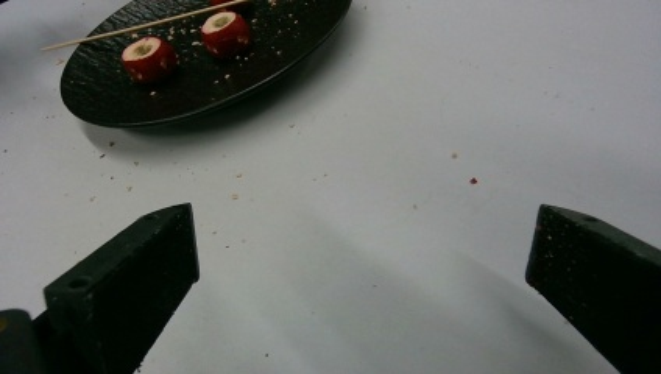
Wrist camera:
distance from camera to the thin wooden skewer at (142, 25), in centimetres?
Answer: The depth is 26.7 centimetres.
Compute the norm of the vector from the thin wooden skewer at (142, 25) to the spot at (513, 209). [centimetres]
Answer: 29.3 centimetres
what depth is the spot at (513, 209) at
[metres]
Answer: Estimated at 0.129 metres.
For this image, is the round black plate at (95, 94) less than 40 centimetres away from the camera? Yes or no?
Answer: yes
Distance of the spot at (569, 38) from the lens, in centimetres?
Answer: About 17.8 centimetres.
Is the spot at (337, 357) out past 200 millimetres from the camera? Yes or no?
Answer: no
